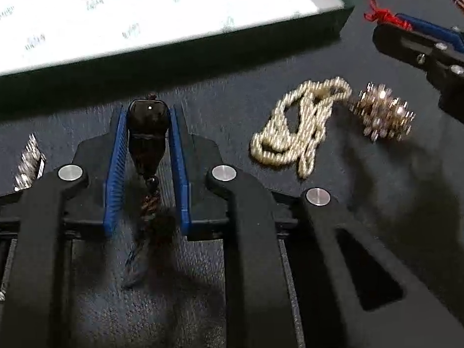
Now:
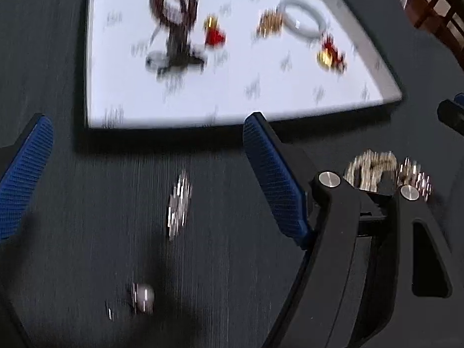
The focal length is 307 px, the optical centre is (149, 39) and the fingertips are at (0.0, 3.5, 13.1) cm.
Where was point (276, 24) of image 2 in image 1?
out of view
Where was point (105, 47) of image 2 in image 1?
out of view
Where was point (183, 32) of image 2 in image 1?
out of view
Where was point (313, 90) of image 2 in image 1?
[220, 19]
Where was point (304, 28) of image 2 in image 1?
out of view
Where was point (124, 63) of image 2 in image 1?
out of view
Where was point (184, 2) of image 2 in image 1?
out of view
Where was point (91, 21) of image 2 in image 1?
out of view
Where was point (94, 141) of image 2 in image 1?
out of view
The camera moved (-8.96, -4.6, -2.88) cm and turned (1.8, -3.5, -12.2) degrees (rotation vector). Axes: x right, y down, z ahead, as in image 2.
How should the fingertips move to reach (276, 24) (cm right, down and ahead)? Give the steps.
In image 1: out of view, so can't triangulate
Depth by eye ~ 32.3 cm
Right of the camera ~ 14.3 cm
Down from the camera ~ -1.7 cm
Offset = (right, down, depth) - fingertips = (14.3, -1.7, 32.3) - (0.0, 3.5, 13.1) = (14.3, -5.2, 19.2) cm
Between the fingers? no
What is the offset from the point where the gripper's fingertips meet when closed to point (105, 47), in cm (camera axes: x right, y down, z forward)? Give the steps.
In image 1: out of view, so can't triangulate
Depth by eye ~ 26.7 cm
Right of the camera = (x - centre x) * depth / focal length = (105 - 149) * 26.7 / 307 = -3.8 cm
Down from the camera = (y - centre y) * depth / focal length = (47 - 39) * 26.7 / 307 = 0.7 cm
Offset = (right, down, depth) - fingertips = (-3.8, 0.7, 26.7) - (0.0, 3.5, 13.1) = (-3.8, -2.8, 13.6) cm
Between the fingers? no
